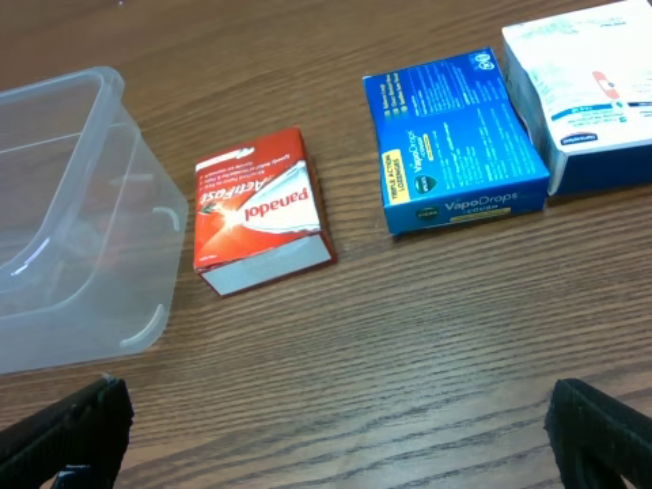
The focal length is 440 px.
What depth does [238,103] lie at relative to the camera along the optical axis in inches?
14.03

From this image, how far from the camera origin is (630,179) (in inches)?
8.63

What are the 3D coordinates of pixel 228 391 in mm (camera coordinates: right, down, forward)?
(-48, 73, 220)

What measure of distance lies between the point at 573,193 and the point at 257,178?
173 millimetres

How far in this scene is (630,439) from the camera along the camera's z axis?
0.221 ft

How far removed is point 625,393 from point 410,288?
0.100 m

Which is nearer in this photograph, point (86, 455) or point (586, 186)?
point (86, 455)

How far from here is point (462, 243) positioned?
0.761 ft

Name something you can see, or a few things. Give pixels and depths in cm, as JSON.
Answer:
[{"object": "red Panadol box", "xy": [258, 209], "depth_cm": 24.1}, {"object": "white box", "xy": [622, 87], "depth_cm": 21.2}]

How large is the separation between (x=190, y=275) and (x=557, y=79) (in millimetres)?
231

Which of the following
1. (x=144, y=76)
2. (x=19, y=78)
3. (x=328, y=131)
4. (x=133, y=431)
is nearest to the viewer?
(x=133, y=431)

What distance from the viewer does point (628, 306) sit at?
193mm

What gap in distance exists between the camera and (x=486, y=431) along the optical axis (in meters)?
0.181

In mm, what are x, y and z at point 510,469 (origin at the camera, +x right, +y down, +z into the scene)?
(72, 88, 171)

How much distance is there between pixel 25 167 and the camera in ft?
0.936

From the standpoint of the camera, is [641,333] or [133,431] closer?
[641,333]

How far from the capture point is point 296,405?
0.207 m

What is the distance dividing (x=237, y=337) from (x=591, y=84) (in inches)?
8.78
